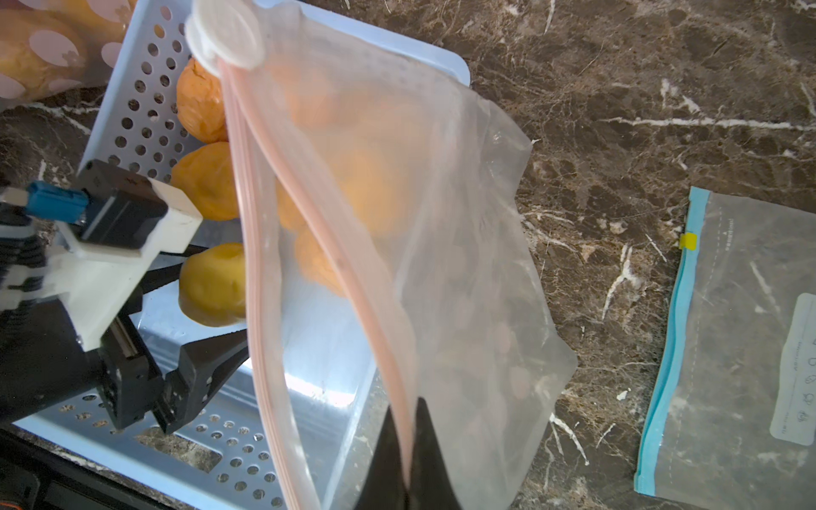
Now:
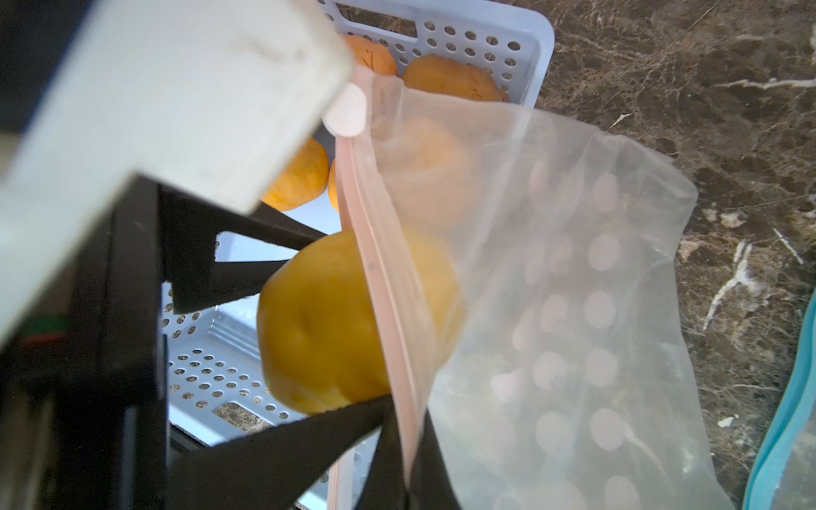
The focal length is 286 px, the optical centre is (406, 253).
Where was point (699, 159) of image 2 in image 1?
[592, 178]
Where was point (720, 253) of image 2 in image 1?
[610, 255]
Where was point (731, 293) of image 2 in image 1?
[620, 287]
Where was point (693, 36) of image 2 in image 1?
[582, 80]
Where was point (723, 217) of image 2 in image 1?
[611, 225]
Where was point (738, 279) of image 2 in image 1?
[624, 276]
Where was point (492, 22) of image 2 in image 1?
[418, 57]
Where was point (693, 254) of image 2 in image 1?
[592, 256]
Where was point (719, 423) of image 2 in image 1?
[617, 397]
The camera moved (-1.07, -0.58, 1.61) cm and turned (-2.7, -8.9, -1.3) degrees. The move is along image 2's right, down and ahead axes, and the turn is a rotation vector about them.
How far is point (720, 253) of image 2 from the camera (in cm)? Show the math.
Same point in image 1: (610, 255)
Lens distortion: small
Corrected for the turn = (610, 255) rotated by (2.7, 8.9, 1.3) degrees = (686, 247)
Shift in x = 686 - 720 = -34 px
Pixels from centre = 686 - 406 = 280 px
Depth = (focal length · move right - pixels from centre · move ahead) / shift = (286 · (-1.07) - 280 · 1.61) / (-34) = (-306.02 - 450.8) / (-34) = -756.82 / (-34) = 22.3 cm
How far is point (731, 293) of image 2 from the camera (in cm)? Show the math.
Same point in image 1: (620, 287)
Lens distortion: small
Corrected for the turn = (620, 287) rotated by (2.7, 8.9, 1.3) degrees = (697, 283)
Shift in x = 697 - 731 = -34 px
Pixels from centre = 697 - 406 = 291 px
Depth = (focal length · move right - pixels from centre · move ahead) / shift = (286 · (-1.07) - 291 · 1.61) / (-34) = (-306.02 - 468.51) / (-34) = -774.53 / (-34) = 22.8 cm
